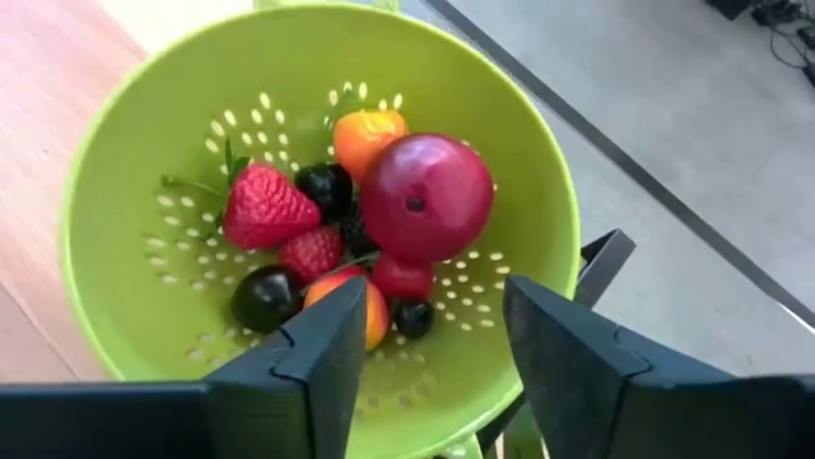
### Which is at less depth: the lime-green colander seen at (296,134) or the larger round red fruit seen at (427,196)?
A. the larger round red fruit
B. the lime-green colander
A

